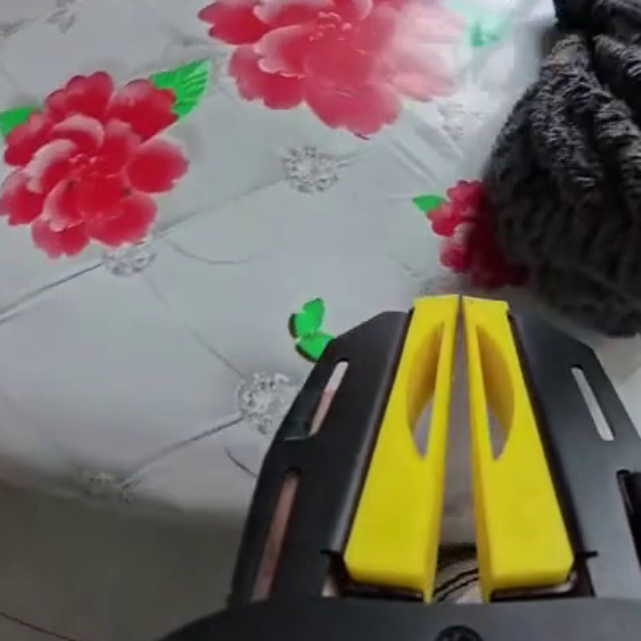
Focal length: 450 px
How much distance separates the camera from the spot at pixel (164, 266)?
Answer:
Around 27.6 centimetres.
Is the spot at pixel (279, 48) less than 20 centimetres away from where the picture was taken? Reply YES or NO.
Answer:
NO.
Please report the distance between the lens and the spot at pixel (269, 379).
Answer:
Around 26.9 centimetres.
More than 60 centimetres between the camera and the spot at pixel (155, 16)? Reply YES or NO.
Answer:
NO.
